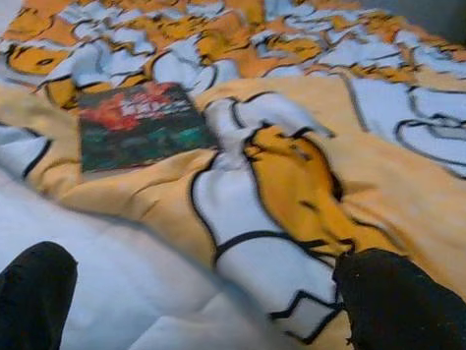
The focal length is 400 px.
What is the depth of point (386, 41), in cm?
78.3
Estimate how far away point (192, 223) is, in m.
0.31
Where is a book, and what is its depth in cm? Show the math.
Location: (142, 126)
Endpoints: (79, 137), (198, 113)
Span in the image = sqrt((198 - 79)^2 + (137 - 113)^2) = 121 px
True span: about 13.5 cm
Distance from the camera = focal length * true span / span in the image = 400 * 13.5 / 121 = 44.6 cm
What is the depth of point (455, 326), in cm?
6.5
